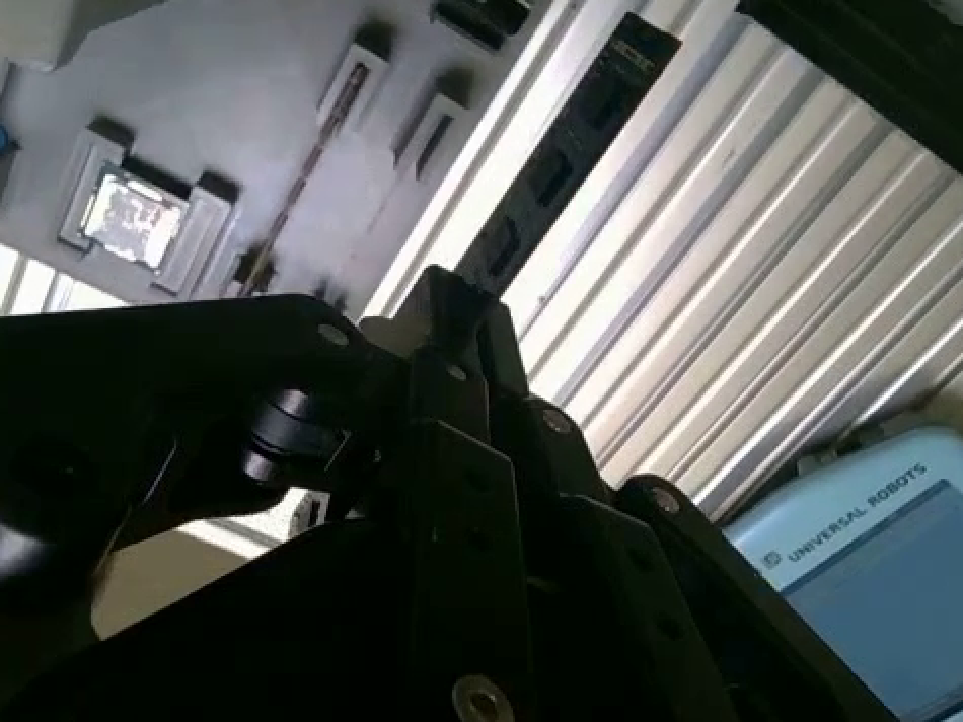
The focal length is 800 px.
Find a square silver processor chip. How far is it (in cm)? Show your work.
Pixel: (134, 218)
Endpoints: (91, 199), (173, 239)
Apparent size = √((173 - 91)² + (239 - 199)²) = 91 px
Actual size ≈ 3.6 cm
Depth = focal length × actual size / apparent size = 800 × 3.6 / 91 = 31.6 cm
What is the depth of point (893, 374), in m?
0.388
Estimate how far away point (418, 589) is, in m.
0.071
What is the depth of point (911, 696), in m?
0.462
